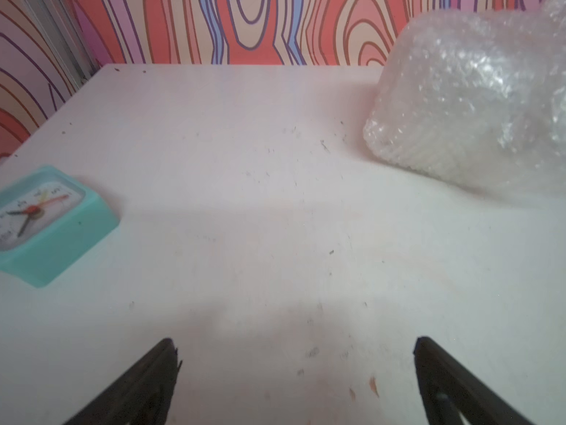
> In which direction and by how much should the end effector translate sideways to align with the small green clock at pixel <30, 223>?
left: 166 millimetres
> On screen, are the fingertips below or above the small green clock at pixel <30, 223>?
below
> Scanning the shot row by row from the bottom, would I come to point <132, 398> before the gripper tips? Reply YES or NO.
YES
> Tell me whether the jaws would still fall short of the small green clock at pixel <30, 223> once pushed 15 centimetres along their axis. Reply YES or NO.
NO
